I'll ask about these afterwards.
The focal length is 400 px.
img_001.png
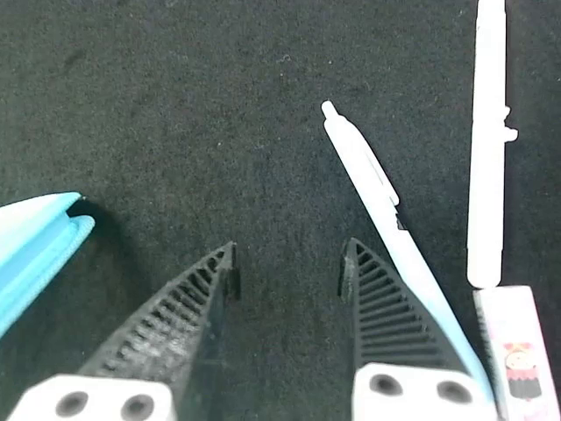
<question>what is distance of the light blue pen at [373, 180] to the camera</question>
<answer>0.183m</answer>
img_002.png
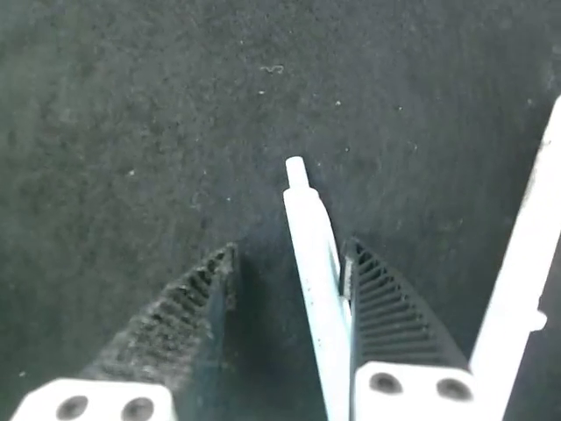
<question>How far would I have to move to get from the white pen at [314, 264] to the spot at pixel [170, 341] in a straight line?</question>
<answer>0.053m</answer>
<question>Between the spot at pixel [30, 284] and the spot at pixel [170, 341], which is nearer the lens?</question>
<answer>The spot at pixel [170, 341]</answer>
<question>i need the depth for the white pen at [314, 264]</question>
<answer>0.126m</answer>
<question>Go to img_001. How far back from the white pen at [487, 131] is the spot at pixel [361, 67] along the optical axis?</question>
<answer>0.029m</answer>
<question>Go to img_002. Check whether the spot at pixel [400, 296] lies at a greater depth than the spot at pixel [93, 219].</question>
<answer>No</answer>
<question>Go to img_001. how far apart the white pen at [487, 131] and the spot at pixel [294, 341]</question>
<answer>0.125m</answer>
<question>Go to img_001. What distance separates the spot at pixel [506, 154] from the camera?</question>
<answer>0.175m</answer>
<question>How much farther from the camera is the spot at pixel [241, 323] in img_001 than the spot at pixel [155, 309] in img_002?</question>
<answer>0.085m</answer>
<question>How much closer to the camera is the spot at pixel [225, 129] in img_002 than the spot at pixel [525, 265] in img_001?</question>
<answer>0.028m</answer>
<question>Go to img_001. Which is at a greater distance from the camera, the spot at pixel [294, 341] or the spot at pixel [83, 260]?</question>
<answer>The spot at pixel [83, 260]</answer>
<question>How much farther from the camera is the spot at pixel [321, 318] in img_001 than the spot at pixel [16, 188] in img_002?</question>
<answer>0.049m</answer>
